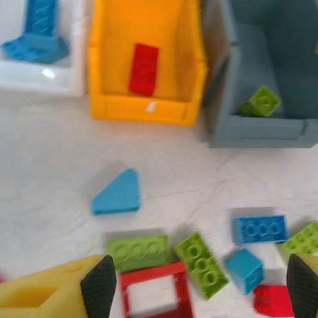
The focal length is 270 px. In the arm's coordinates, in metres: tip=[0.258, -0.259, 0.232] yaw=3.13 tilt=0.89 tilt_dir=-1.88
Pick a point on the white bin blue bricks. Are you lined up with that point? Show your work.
White bin blue bricks: at (36, 38)
Going straight down, the gripper lands at: (133, 274)
Offset right in the picture ≈ -0.123 m
Offset up in the picture ≈ 0.232 m
Picture right, in the arm's axes = (cos(yaw), sin(yaw)) = (cos(3.13), sin(3.13)) = (-1.000, 0.012)
Picture up, in the arm's axes = (-sin(yaw), cos(yaw)) = (-0.012, -1.000)
Move = offset right × picture right + offset up × picture up = -0.123 × (-1.000, 0.012) + 0.232 × (-0.012, -1.000) = (0.120, -0.233) m
Goal = tip + move = (0.258, -0.259) + (0.120, -0.233) = (0.378, -0.492) m
Length of the move = √(0.120² + (-0.233)²) = 0.262 m
Lined up (within 0.02 m)? 0.262 ≥ 0.02, so no
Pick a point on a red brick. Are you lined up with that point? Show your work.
Red brick: at (144, 68)
Going straight down, the gripper lands at: (133, 274)
Offset right in the picture ≈ -0.007 m, after correcting for the viewing angle (in raw pixels, the point is right of the landing spot)
Offset up in the picture ≈ 0.240 m
Picture right, in the arm's axes = (cos(yaw), sin(yaw)) = (cos(3.13), sin(3.13)) = (-1.000, 0.012)
Picture up, in the arm's axes = (-sin(yaw), cos(yaw)) = (-0.012, -1.000)
Move = offset right × picture right + offset up × picture up = -0.007 × (-1.000, 0.012) + 0.240 × (-0.012, -1.000) = (0.004, -0.240) m
Goal = tip + move = (0.258, -0.259) + (0.004, -0.240) = (0.262, -0.499) m
Length of the move = √(0.004² + (-0.240)²) = 0.240 m
Lined up (within 0.02 m)? 0.240 ≥ 0.02, so no
